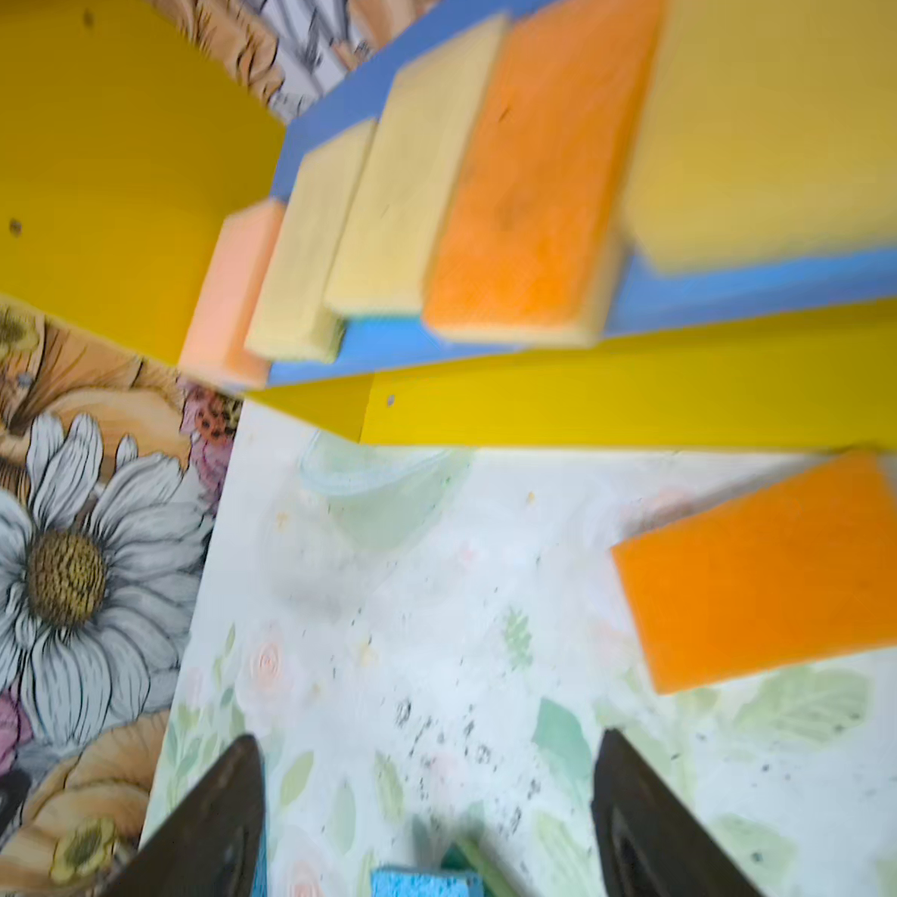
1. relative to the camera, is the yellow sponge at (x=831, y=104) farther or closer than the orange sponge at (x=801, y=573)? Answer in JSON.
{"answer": "closer"}
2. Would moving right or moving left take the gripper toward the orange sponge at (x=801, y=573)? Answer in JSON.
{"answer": "right"}
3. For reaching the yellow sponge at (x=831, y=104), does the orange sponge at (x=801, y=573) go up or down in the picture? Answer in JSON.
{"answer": "up"}
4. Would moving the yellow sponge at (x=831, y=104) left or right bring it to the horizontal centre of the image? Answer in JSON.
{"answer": "left"}
